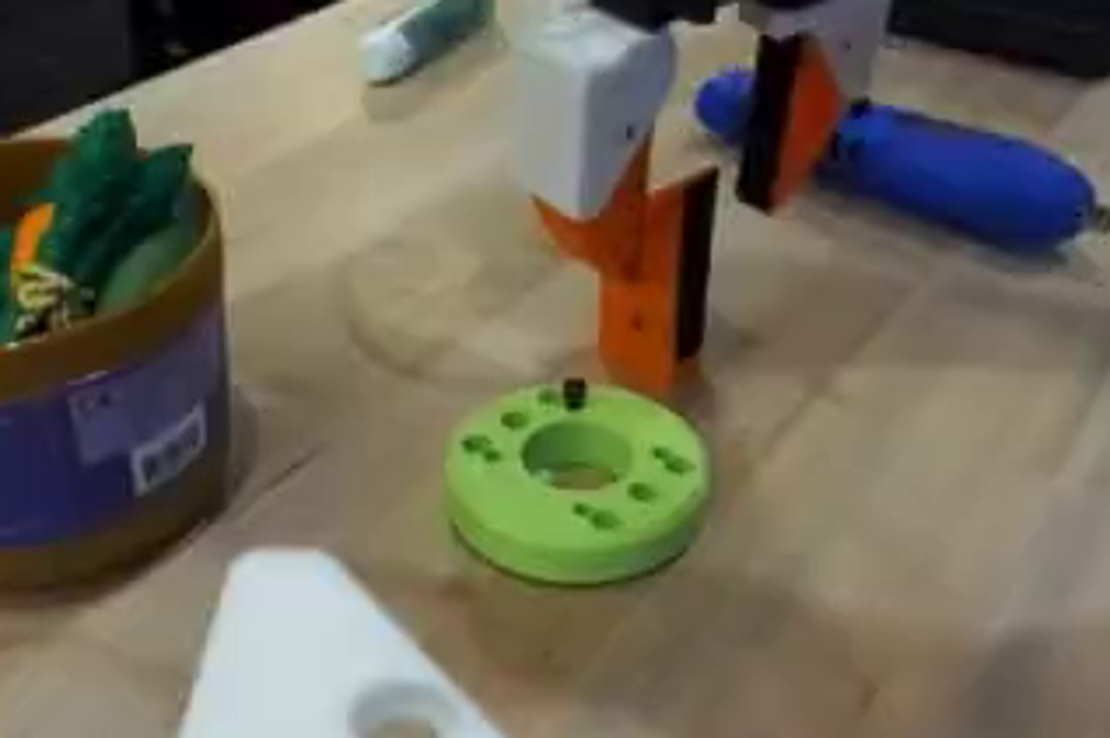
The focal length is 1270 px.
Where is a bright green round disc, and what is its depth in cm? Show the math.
Position in the image: (576, 473)
Edge pixels: (449, 482), (709, 482)
Size in the image = 709 - 449 = 260 px
Actual size ~ 8.5 cm
Distance = focal length * actual size / size in the image = 1270 * 8.5 / 260 = 41.5 cm
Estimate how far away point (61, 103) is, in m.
2.84
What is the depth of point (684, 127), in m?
0.70
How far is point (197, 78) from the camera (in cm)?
74.5
